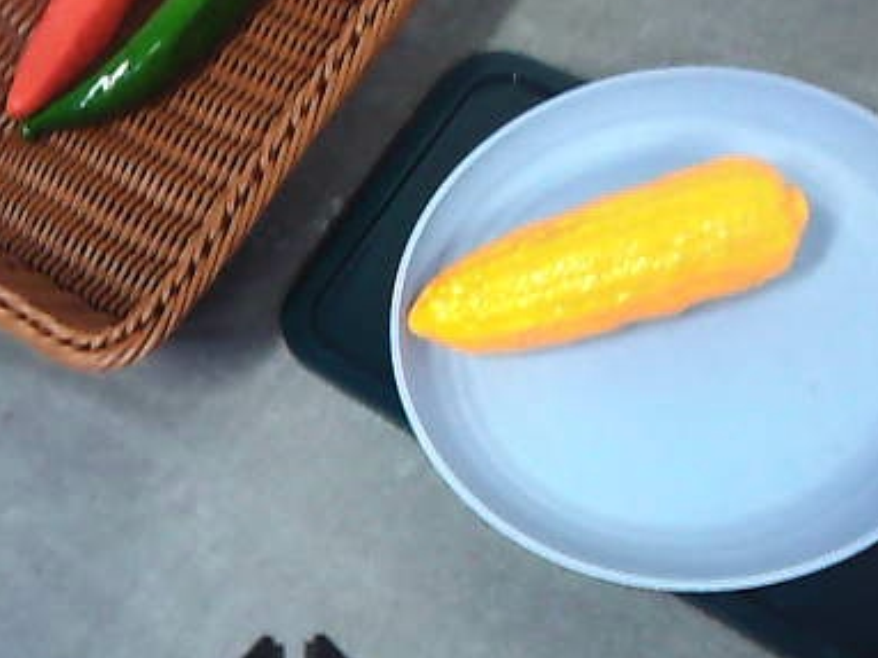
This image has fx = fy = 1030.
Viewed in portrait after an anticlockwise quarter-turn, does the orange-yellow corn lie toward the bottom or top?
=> top
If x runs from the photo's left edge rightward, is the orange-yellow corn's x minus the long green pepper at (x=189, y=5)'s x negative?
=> no
